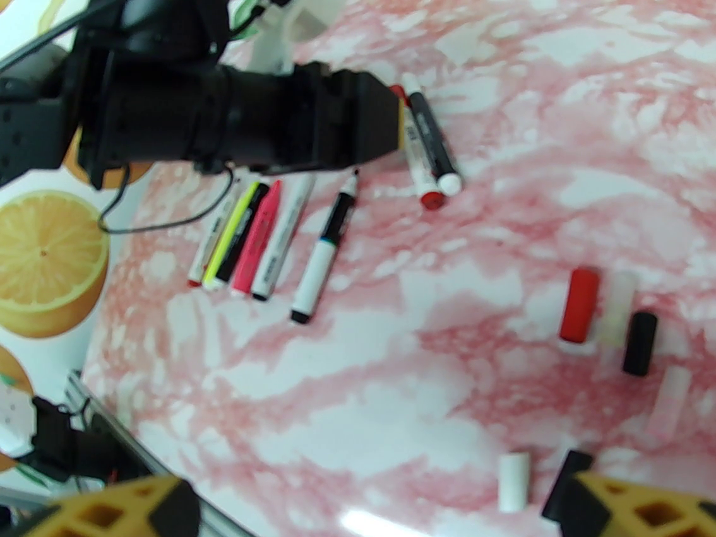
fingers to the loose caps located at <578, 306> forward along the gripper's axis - 0.121 m
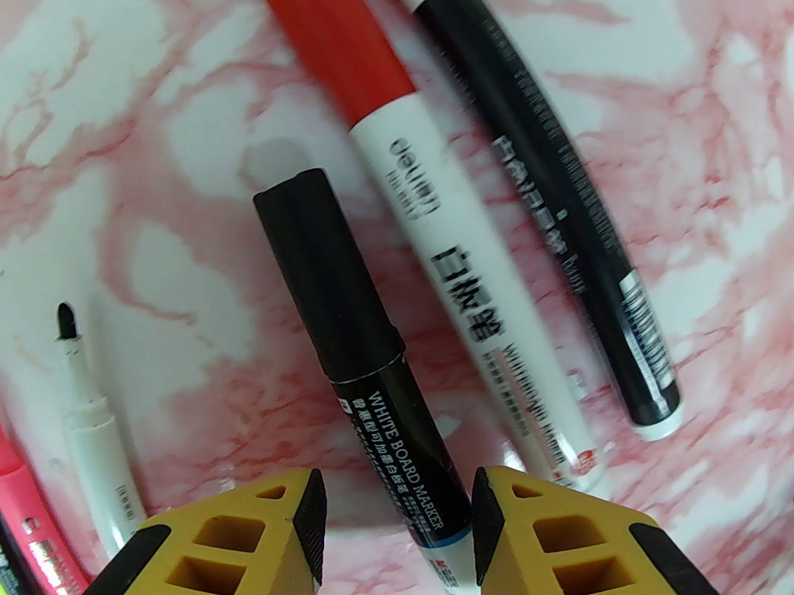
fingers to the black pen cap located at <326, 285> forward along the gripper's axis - 0.011 m
